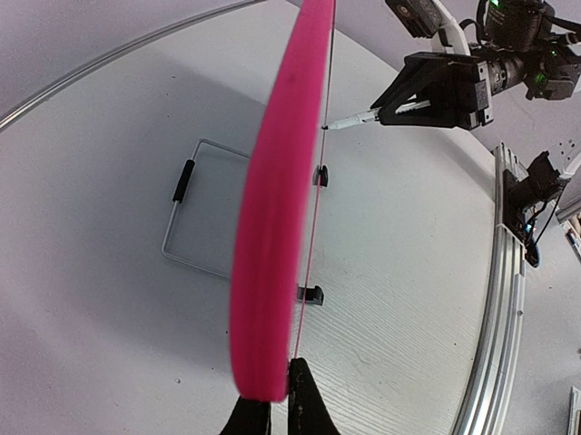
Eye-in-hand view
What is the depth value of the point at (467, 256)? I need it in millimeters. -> 443
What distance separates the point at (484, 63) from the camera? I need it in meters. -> 0.211
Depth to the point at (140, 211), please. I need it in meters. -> 0.302
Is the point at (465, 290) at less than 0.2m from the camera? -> no
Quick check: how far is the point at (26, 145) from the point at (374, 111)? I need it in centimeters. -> 39.7
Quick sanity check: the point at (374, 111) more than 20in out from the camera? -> no
